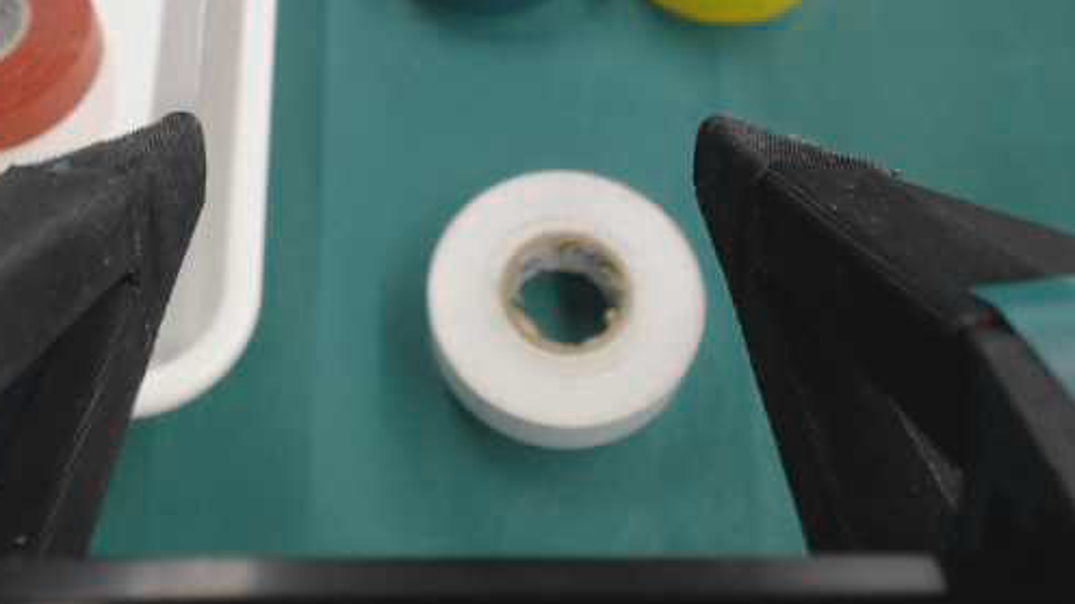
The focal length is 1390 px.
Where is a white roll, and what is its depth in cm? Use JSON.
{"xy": [549, 392], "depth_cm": 37.5}
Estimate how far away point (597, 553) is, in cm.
37.1
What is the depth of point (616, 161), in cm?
43.5
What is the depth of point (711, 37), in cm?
46.0
